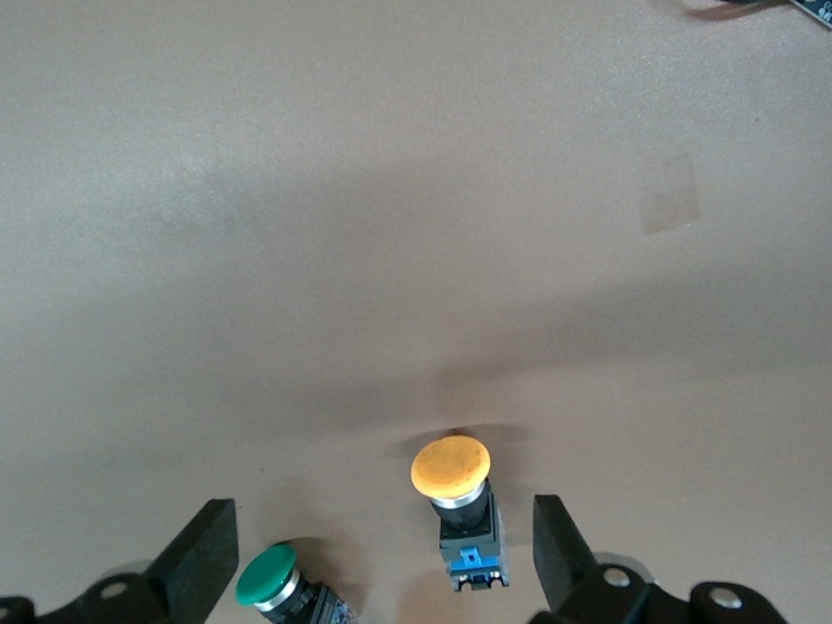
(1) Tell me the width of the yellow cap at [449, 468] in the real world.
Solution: Somewhere near 3.8 cm.
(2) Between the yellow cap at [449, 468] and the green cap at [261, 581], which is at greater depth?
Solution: It's the green cap.
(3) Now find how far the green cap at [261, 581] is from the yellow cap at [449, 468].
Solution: About 13.5 cm.
